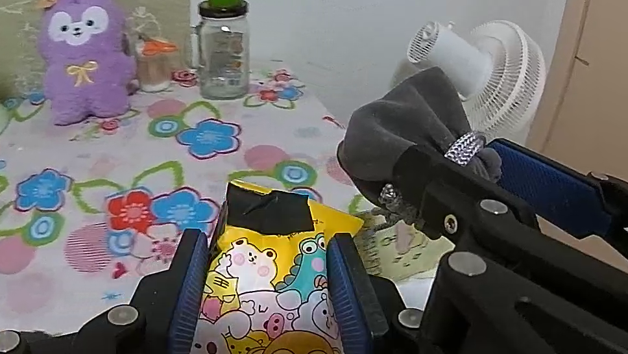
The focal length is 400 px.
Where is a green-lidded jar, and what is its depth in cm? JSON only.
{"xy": [224, 50], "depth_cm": 56.1}
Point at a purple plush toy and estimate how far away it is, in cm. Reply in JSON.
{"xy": [84, 60], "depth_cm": 51.7}
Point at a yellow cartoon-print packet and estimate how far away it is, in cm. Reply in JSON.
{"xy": [275, 307], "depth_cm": 10.4}
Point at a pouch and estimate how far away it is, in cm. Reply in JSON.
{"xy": [409, 131], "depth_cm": 13.2}
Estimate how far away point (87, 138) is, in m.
0.506
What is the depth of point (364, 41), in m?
0.796
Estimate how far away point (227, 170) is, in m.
0.454
